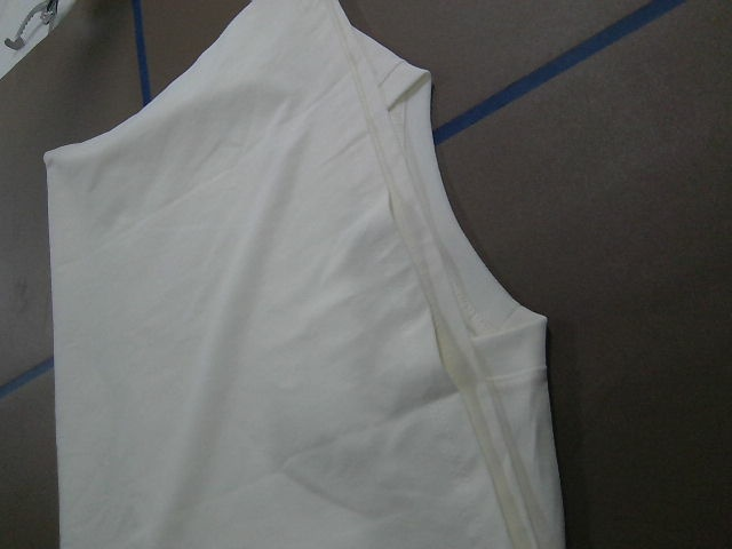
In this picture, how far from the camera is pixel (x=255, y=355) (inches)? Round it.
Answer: Approximately 13 in
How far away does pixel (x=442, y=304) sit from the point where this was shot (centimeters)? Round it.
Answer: Approximately 27 cm
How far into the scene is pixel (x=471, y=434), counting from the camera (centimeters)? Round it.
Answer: Approximately 24 cm
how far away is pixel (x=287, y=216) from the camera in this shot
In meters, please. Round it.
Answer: Approximately 0.34 m
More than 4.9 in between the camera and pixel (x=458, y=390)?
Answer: Yes
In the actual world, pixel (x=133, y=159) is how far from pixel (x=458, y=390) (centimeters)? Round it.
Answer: Approximately 35 cm
